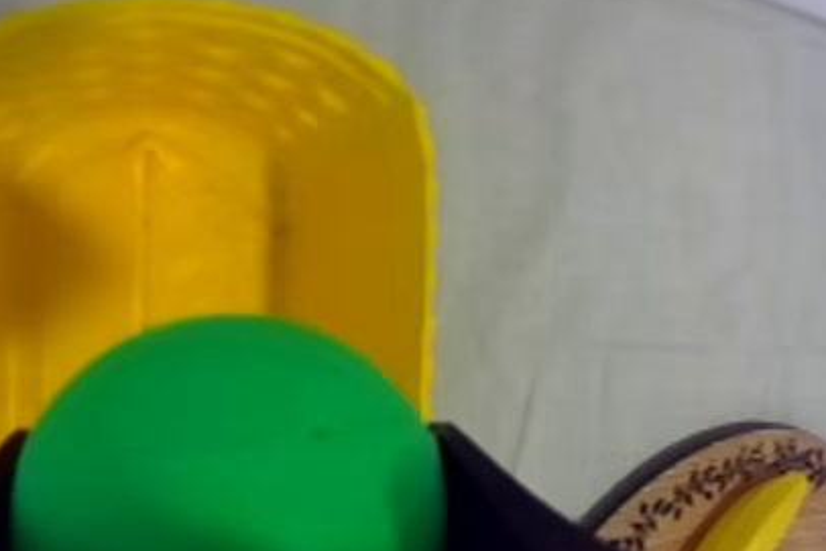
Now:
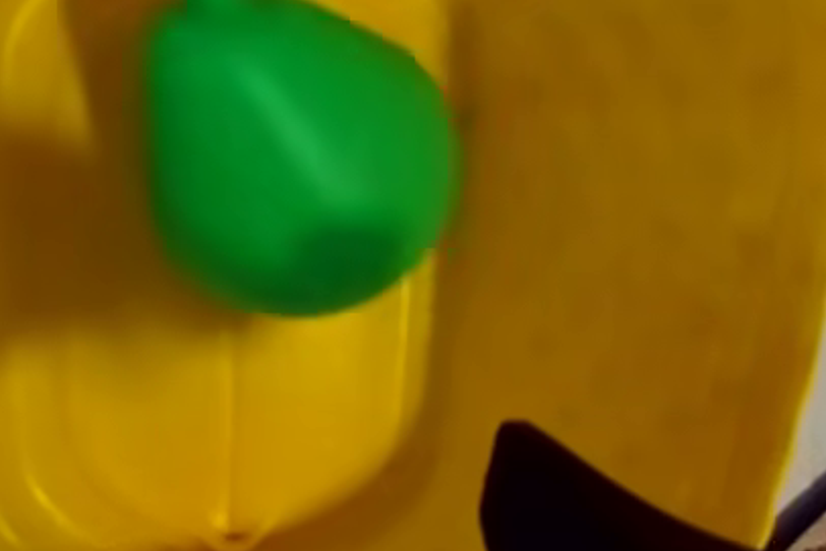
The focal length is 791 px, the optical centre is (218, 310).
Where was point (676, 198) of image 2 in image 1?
[370, 247]
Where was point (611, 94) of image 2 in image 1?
[342, 200]
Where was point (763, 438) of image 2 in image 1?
[417, 362]
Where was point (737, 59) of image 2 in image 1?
[384, 164]
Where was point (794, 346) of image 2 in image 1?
[422, 306]
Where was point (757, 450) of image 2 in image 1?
[416, 370]
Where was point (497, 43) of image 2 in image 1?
[294, 184]
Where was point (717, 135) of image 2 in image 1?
[381, 207]
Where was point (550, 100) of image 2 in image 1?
[319, 211]
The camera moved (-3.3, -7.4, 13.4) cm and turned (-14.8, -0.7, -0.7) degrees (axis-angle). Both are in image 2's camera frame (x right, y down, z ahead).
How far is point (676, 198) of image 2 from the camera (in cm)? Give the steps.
In image 1: (370, 247)
Lens distortion: too large to triangulate
Estimated depth ≈ 14.2 cm
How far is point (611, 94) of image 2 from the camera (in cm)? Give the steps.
In image 1: (342, 200)
Lens distortion: too large to triangulate
Estimated depth ≈ 15.5 cm
